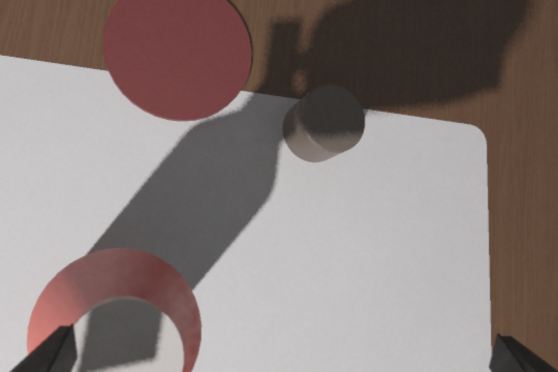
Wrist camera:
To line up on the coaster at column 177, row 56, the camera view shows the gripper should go up.
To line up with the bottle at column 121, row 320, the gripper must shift left.
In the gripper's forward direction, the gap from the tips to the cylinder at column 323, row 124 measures 20 centimeters.
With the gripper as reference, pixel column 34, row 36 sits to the left.
